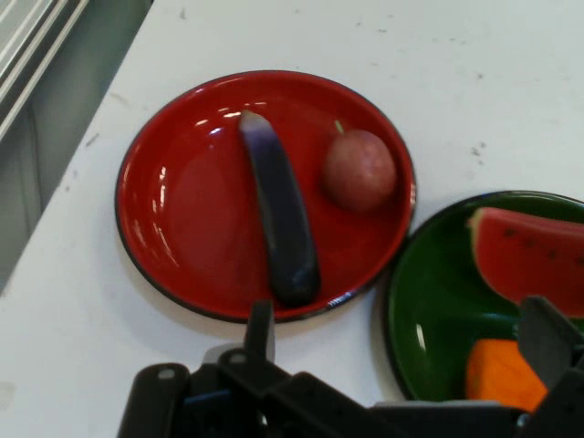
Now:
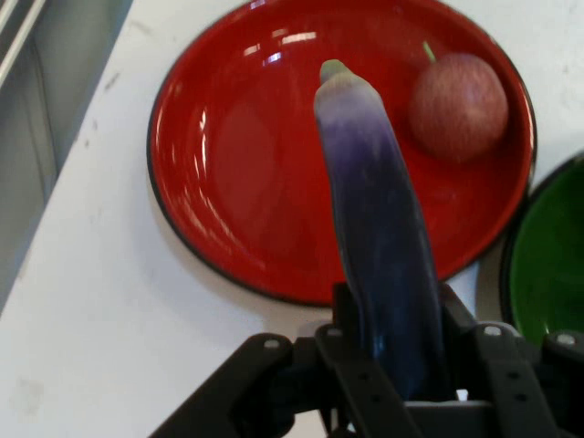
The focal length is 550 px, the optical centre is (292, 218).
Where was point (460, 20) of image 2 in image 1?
[365, 105]
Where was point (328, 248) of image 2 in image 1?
[254, 277]
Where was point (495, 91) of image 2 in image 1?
[382, 159]
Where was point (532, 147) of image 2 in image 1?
[412, 202]
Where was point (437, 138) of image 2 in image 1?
[340, 192]
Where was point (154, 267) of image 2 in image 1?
[114, 289]
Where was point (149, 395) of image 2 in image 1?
[101, 391]
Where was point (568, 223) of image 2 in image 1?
[439, 261]
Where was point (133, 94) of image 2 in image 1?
[108, 151]
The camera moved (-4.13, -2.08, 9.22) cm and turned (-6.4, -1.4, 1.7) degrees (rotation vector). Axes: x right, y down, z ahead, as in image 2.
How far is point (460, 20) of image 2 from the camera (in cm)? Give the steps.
Match in image 1: (365, 105)
Lens distortion: small
Corrected for the turn = (365, 105) rotated by (6.4, 1.4, -1.7) degrees = (377, 36)
Parallax in x = 377 - 460 = -83 px
Pixels from centre = 377 - 292 = 85 px
Depth = (focal length * move right - pixels from centre * move ahead) / parallax = (550 * (-4.13) - 85 * 9.22) / (-83) = (-2271.5 - 783.7) / (-83) = -3055.2 / (-83) = 36.8 cm
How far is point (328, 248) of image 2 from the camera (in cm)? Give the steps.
Match in image 1: (254, 277)
Lens distortion: small
Corrected for the turn = (254, 277) rotated by (6.4, 1.4, -1.7) degrees = (269, 216)
Parallax in x = 269 - 328 = -59 px
Pixels from centre = 269 - 292 = -23 px
Depth = (focal length * move right - pixels from centre * move ahead) / parallax = (550 * (-4.13) - (-23) * 9.22) / (-59) = (-2271.5 - (-212.06)) / (-59) = -2059.44 / (-59) = 34.9 cm
